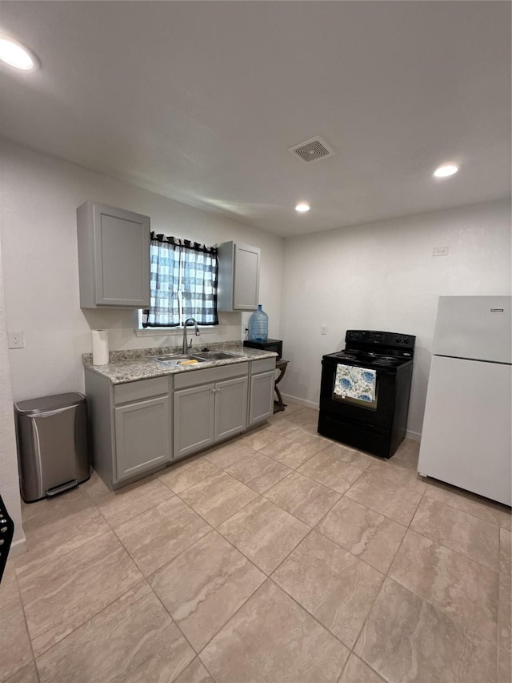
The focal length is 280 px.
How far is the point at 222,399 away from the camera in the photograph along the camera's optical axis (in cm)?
271

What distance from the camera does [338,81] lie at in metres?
1.31

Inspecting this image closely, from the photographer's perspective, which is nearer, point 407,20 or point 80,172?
point 407,20

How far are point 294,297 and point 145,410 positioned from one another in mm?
2776

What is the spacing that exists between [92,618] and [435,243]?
3891 mm

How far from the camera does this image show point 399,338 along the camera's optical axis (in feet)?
10.3

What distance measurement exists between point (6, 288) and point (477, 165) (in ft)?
11.4

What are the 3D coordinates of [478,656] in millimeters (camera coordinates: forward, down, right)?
(1204, 1361, 965)

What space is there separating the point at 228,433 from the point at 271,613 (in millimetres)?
1578

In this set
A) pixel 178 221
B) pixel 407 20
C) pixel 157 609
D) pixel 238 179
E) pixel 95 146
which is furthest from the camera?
pixel 178 221

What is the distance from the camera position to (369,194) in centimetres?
256

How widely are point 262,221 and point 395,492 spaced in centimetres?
318

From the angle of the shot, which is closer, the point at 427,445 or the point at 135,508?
the point at 135,508

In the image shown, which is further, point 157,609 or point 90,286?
point 90,286

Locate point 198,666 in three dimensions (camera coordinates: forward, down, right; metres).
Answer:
(1.12, 1.31, -0.23)

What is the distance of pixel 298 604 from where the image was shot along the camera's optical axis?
4.50 feet

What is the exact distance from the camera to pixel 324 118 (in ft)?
5.11

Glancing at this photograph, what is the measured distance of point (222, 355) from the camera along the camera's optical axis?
10.5 ft

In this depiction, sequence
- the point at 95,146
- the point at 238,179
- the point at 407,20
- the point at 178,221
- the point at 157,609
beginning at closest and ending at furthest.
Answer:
the point at 407,20, the point at 157,609, the point at 95,146, the point at 238,179, the point at 178,221

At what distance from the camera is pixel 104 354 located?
92.7 inches

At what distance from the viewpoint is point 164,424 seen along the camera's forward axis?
2.28 meters

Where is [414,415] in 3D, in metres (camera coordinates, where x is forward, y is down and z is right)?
(3.17, 0.84, 1.81)

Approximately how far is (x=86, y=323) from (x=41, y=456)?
1055mm
